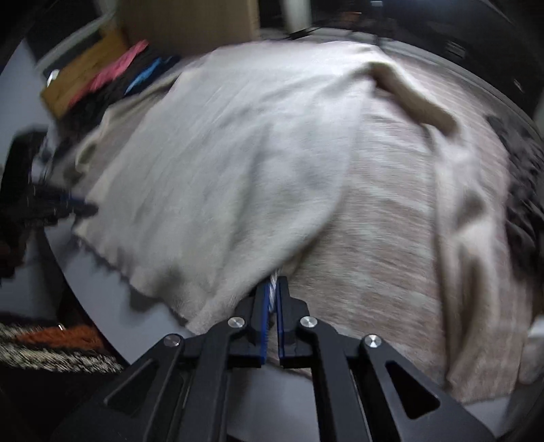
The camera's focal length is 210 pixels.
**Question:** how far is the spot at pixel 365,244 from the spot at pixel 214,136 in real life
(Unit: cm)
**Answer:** 16.0 cm.

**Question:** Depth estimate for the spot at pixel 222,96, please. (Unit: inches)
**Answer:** 8.5 in.

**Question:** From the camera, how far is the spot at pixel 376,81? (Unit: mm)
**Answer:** 203 mm.

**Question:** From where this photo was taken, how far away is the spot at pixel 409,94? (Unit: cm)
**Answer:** 17.5 cm.

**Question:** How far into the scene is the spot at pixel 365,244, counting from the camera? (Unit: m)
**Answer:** 0.121 m.

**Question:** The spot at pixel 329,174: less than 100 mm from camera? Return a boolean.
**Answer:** False

